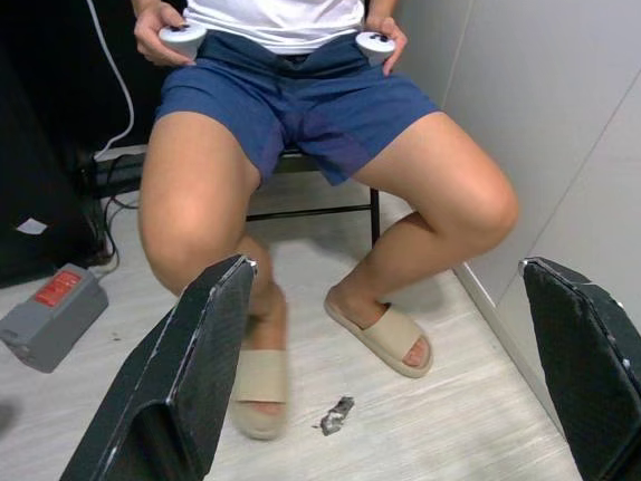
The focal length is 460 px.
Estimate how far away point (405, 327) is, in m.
0.939
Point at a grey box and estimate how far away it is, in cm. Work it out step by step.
Pixel: (49, 314)
Edges: (33, 294), (78, 339)
Apparent span = sqrt((78 - 33)^2 + (339 - 294)^2) = 64 px
Physical span: about 12.0 cm
Distance = focal length * physical span / apparent span = 460 * 12.0 / 64 = 86.2 cm
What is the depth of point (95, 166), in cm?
113.5
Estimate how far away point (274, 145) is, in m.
0.724
